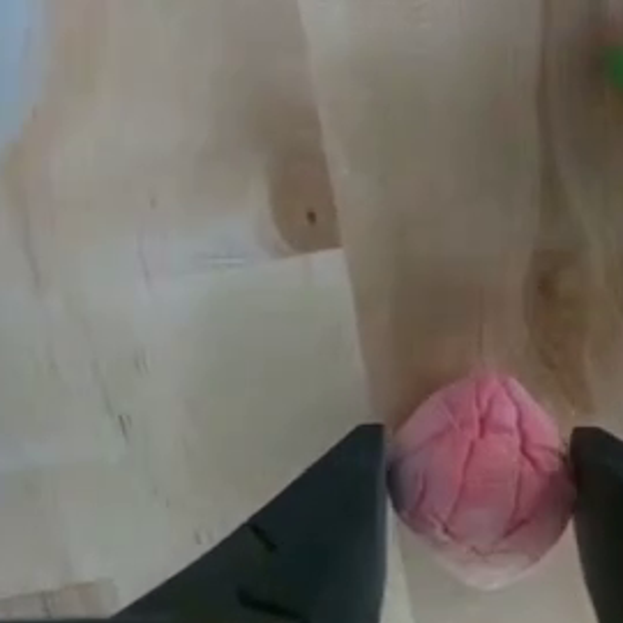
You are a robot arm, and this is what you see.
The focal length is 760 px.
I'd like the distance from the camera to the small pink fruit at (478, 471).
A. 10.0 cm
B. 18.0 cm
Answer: A
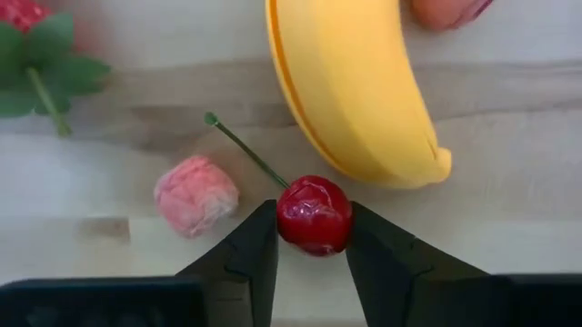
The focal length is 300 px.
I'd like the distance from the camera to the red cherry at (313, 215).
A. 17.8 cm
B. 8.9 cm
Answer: B
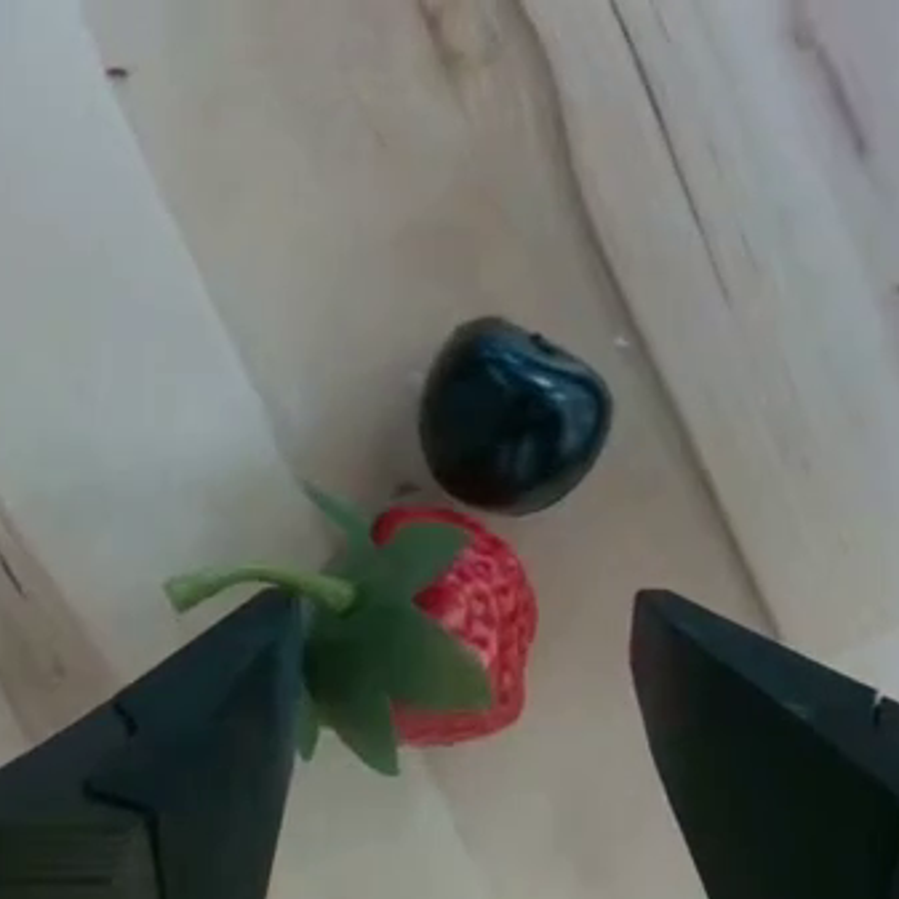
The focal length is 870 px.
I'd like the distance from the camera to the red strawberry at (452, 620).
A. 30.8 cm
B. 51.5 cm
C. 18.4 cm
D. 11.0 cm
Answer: D
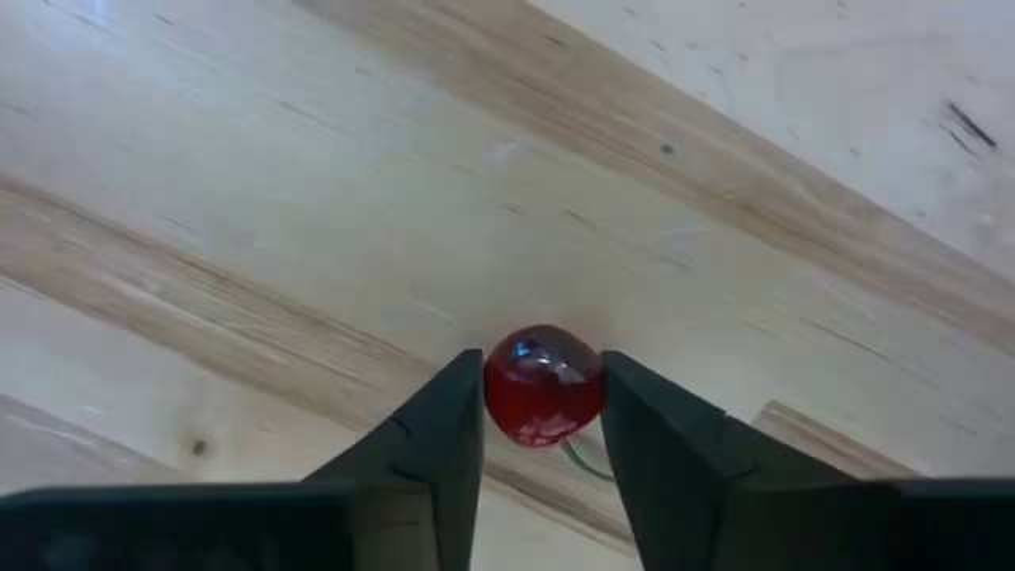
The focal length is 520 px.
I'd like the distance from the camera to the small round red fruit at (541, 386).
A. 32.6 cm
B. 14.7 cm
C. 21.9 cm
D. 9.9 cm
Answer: D
